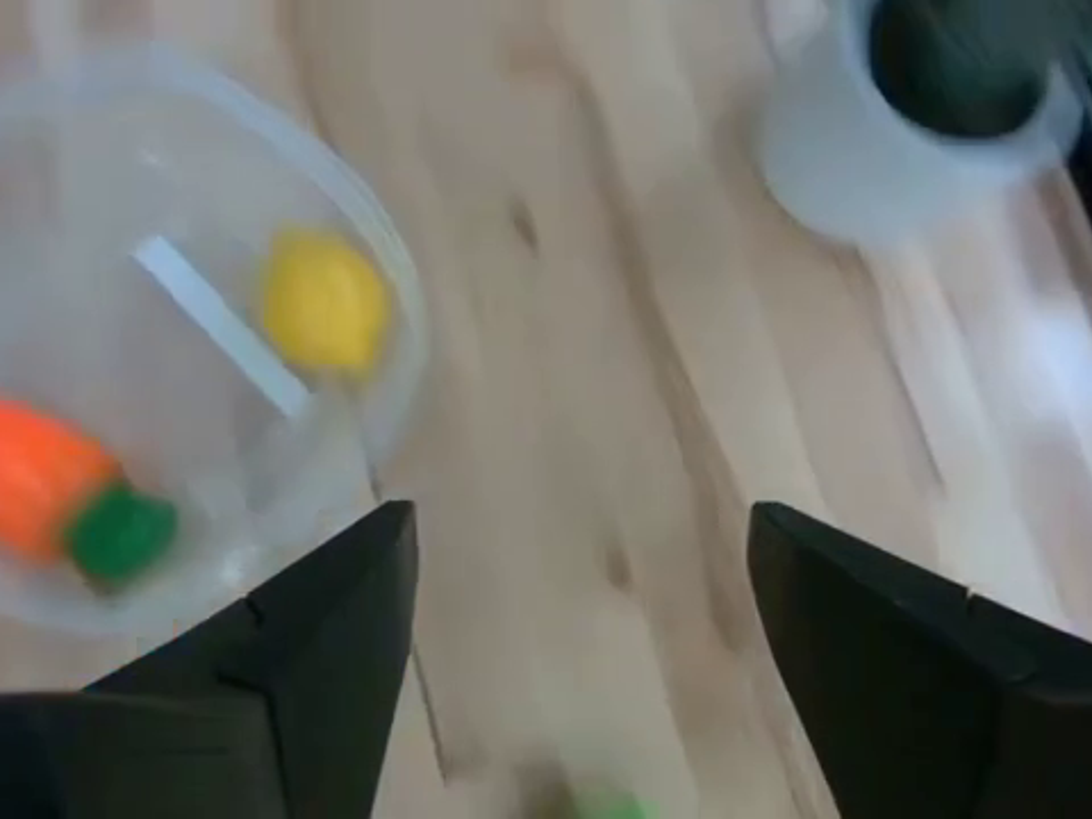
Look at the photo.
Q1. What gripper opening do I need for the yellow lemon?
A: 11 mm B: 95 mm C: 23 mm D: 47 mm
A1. D

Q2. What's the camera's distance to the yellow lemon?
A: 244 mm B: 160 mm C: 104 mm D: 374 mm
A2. A

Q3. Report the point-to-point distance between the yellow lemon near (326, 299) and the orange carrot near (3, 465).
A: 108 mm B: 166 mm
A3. A

